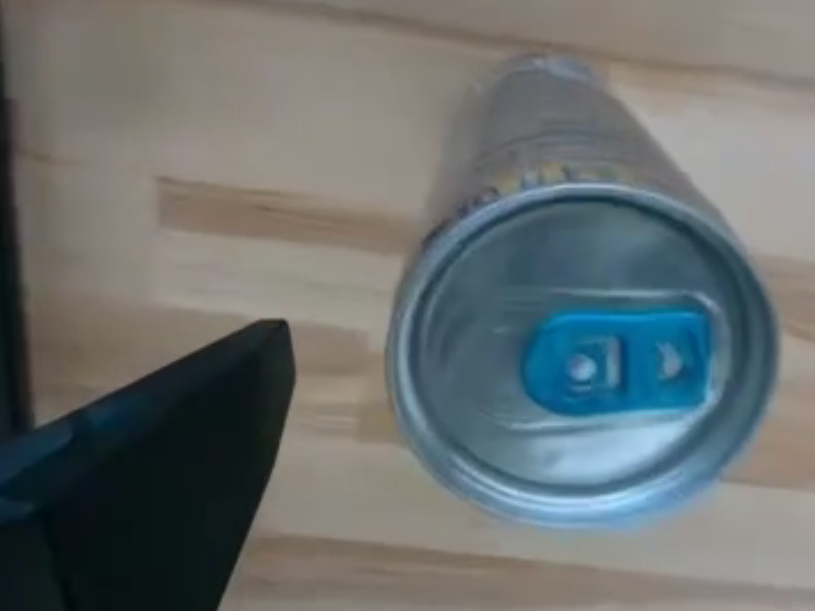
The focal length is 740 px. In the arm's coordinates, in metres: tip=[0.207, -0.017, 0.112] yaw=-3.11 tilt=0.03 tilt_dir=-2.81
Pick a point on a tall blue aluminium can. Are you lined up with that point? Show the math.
Tall blue aluminium can: at (582, 355)
Spot straight below the gripper: (574, 355)
Error right in the image ≈ 0.000 m
Error up in the image ≈ 0.004 m
Image right, in the arm's axes = (cos(yaw), sin(yaw)) = (cos(-3.11), sin(-3.11)) = (-1.000, -0.032)
Image up, in the arm's axes = (-sin(yaw), cos(yaw)) = (0.032, -1.000)
Move = error right × image right + error up × image up = 0.000 × (-1.000, -0.032) + 0.004 × (0.032, -1.000) = (0.000, -0.004) m
Target = tip + move = (0.207, -0.017) + (0.000, -0.004) = (0.207, -0.021) m
Length of the move = √(0.000² + (-0.004)²) = 0.004 m
Lined up (within 0.02 m)? 0.004 < 0.02, so yes
